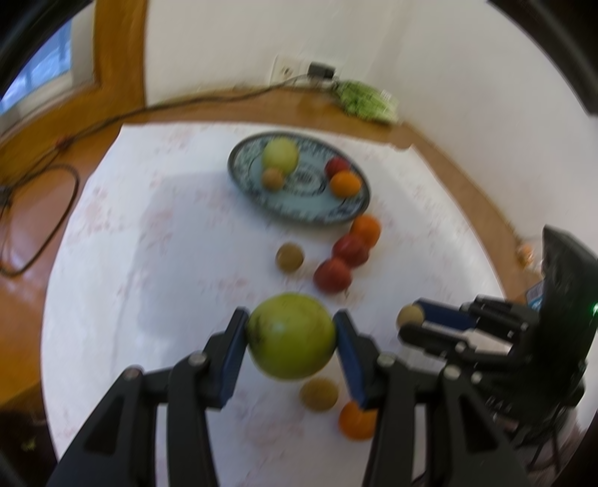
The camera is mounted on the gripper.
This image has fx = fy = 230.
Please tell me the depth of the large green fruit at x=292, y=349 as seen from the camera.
3.6 inches.
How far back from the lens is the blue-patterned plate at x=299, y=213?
9.1 inches.
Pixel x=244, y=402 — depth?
5.3 inches.
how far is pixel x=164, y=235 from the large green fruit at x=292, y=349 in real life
6.3 inches.
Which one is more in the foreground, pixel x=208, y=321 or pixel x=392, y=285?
Pixel x=208, y=321.
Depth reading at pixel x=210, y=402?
2.5 inches.
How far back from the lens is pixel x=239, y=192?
9.4 inches.
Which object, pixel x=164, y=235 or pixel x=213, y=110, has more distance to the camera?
Pixel x=213, y=110.
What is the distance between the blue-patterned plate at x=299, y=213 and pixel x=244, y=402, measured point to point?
7.0 inches.
